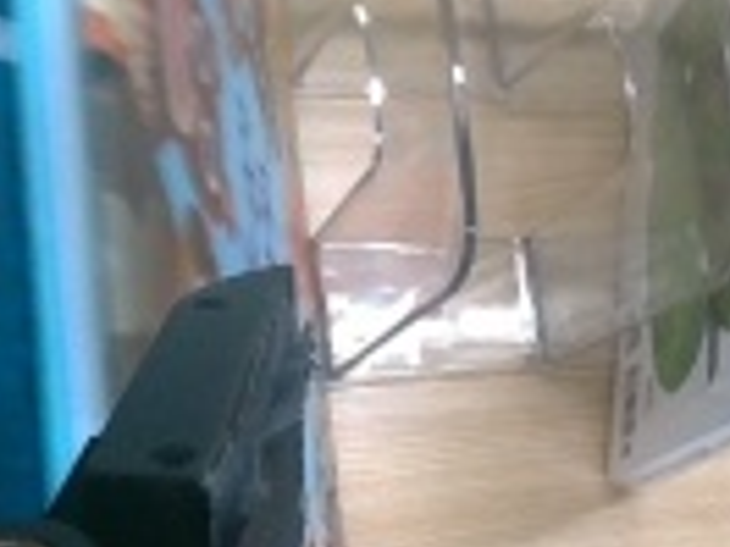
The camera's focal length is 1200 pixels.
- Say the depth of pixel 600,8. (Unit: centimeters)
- Around 46.1 centimeters.
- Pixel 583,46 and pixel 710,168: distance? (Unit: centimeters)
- It's about 12.9 centimeters.
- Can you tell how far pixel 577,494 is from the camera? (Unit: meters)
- Estimated at 0.405 meters.
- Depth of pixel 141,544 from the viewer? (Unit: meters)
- Close to 0.075 meters.
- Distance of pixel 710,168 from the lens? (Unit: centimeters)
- It's about 33.9 centimeters away.
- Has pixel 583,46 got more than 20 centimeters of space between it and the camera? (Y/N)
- Y
